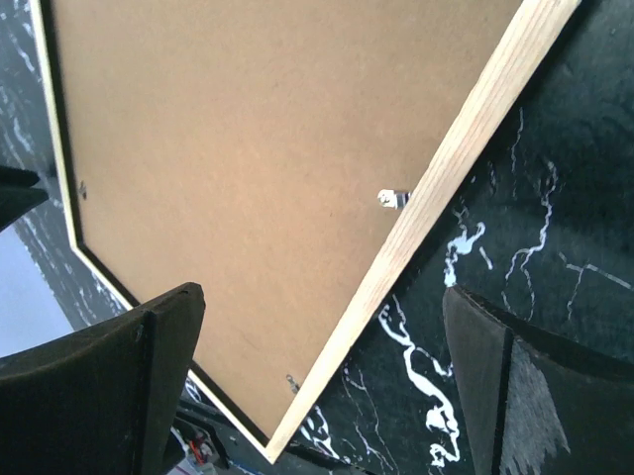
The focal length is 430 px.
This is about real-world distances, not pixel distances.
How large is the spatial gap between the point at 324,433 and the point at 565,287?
257 millimetres

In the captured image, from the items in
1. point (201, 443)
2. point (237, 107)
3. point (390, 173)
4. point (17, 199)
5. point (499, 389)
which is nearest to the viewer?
point (499, 389)

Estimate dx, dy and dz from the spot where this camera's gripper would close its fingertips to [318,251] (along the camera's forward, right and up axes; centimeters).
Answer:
(10.4, 0.0, 1.1)

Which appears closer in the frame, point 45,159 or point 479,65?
point 479,65

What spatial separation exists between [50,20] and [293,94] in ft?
0.804

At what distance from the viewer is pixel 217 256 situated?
32.9cm

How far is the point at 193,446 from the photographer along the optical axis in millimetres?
580

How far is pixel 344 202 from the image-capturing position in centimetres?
22.4

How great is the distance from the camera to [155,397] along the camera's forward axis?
0.111m

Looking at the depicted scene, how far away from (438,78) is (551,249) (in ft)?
0.276

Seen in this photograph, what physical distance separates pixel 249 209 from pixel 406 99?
0.135 metres

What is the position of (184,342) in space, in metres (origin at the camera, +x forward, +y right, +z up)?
(0.134, -0.041, -0.033)

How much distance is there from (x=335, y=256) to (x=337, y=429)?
17.7cm

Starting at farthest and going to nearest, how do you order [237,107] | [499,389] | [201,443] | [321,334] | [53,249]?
[53,249], [201,443], [321,334], [237,107], [499,389]

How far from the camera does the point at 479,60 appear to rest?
0.152m

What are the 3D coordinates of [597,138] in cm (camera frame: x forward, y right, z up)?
(14.5, 9.9, 3.5)

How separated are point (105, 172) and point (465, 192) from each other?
1.066 ft

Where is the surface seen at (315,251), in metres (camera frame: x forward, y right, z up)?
(0.255, 0.000, -0.008)

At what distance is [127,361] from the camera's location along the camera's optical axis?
0.098 metres

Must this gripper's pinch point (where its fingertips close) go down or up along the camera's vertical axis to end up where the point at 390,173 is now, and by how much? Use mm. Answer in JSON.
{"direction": "up", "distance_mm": 49}

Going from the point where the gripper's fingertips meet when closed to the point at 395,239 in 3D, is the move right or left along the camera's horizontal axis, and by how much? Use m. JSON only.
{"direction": "right", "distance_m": 0.038}

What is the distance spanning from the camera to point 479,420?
4.26 inches

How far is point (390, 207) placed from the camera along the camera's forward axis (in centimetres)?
20.6

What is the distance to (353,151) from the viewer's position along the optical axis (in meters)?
0.207

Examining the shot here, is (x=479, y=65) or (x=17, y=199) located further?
(x=17, y=199)

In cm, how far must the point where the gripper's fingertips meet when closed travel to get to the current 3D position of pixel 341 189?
8.6

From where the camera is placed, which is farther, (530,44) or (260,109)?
(260,109)
